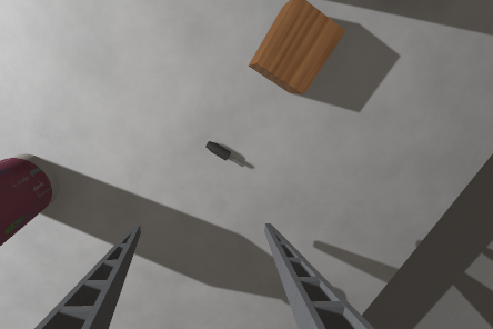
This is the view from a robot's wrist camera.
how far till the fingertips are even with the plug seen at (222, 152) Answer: 8.1 cm
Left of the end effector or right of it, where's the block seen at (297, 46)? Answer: Right
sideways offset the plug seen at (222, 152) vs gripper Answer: 1.9 cm right
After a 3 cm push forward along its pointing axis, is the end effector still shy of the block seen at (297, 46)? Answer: Yes
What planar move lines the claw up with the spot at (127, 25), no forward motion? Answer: 6.1 cm left; 13.8 cm up
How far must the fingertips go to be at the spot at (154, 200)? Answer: 10.2 cm
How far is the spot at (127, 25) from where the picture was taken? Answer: 22.3 cm
